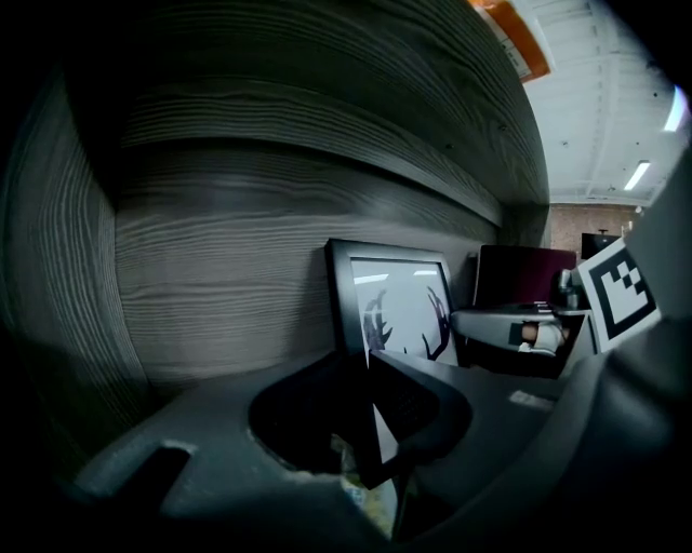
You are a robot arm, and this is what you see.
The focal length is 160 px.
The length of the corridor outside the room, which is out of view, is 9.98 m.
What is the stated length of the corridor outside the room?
9.98 m
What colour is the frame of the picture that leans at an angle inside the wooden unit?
The frame is black.
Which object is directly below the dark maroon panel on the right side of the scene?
A dark object bearing a picture of a person in white is directly below the maroon panel.
distance from the point at (366, 231) to the point at (218, 256)? [centimeters] A rough figure will do. Answer in JSON.
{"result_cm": 12}
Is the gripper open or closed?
It is not clear from this view whether the gripper is open or closed.
